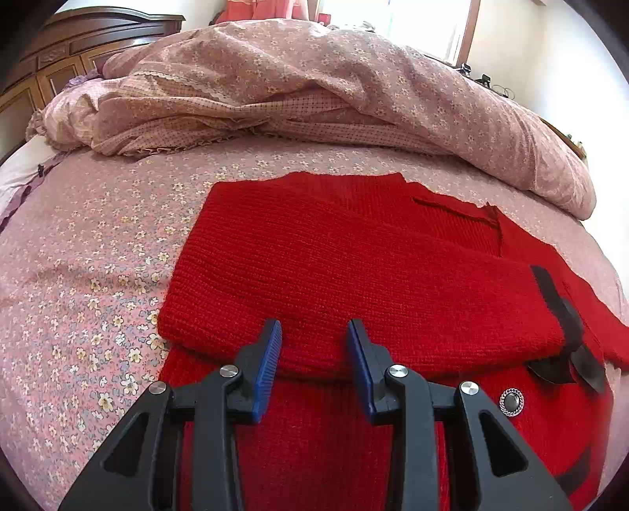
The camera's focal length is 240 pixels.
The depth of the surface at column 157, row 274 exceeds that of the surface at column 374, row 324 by 21 millimetres.
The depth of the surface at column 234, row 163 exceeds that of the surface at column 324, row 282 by 111 millimetres.
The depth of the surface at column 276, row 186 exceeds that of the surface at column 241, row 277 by 54 millimetres.
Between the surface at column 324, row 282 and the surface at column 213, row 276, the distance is 60 millimetres.
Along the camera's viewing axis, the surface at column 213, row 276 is 123 millimetres out.
